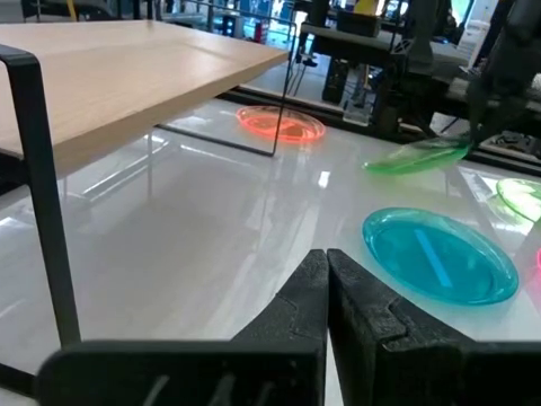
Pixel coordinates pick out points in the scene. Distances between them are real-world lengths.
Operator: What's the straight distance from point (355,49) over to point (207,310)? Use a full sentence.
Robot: The distance from point (355,49) to point (207,310) is 92.8 cm.
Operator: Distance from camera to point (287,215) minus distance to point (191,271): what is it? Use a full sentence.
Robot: Point (287,215) sits deeper in the scene than point (191,271), by 10.1 cm.
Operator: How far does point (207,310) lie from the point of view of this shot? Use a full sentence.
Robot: From the look of it, point (207,310) is 27.9 cm from the camera.
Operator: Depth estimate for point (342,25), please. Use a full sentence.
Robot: In camera coordinates, point (342,25) has a depth of 104.1 cm.
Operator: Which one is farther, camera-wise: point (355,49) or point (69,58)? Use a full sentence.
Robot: In terms of distance to the camera, between point (355,49) and point (69,58) the larger belongs to point (355,49).
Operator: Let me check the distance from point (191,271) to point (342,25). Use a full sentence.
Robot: The distance of point (191,271) from point (342,25) is about 96.3 cm.
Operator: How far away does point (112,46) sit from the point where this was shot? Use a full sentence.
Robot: Point (112,46) has a depth from the camera of 33.5 cm.
